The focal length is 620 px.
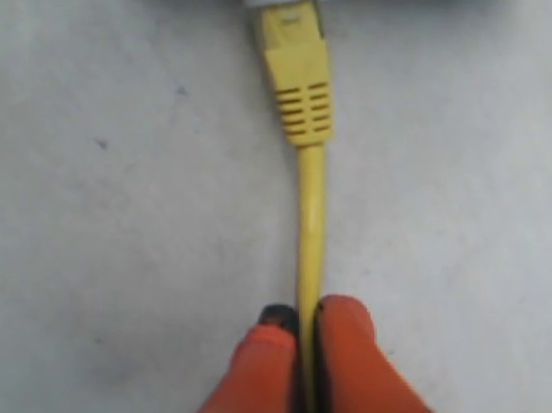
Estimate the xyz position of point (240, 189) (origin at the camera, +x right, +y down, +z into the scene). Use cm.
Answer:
(-0.7, -0.4, 13.0)

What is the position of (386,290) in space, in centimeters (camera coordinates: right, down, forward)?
(2.7, 2.0, 14.9)

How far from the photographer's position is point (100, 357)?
0.130 meters

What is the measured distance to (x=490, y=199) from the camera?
15.3 cm

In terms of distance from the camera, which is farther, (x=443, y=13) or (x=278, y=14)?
(x=443, y=13)

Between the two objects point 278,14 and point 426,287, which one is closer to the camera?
point 278,14

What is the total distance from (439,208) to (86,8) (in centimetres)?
9.0

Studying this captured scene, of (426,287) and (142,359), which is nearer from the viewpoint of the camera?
(142,359)

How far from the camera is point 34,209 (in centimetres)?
11.7

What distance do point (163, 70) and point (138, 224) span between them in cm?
3.1

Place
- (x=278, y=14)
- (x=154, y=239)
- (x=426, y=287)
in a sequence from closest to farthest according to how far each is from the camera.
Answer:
(x=278, y=14) < (x=154, y=239) < (x=426, y=287)

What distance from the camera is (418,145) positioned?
0.141m

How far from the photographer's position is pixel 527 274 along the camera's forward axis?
16.4 cm

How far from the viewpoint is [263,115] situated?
0.127 metres

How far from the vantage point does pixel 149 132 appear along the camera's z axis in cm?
12.0

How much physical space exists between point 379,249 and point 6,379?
0.083m

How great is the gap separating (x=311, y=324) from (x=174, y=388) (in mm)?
44

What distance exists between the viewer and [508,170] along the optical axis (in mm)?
152

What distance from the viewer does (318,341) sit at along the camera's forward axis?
0.100m

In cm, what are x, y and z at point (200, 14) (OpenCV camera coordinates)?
(-1.4, -3.7, 11.7)

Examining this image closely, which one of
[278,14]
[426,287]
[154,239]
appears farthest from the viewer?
[426,287]

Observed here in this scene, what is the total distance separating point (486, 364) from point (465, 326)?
0.050 ft

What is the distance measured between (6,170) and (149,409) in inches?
2.33
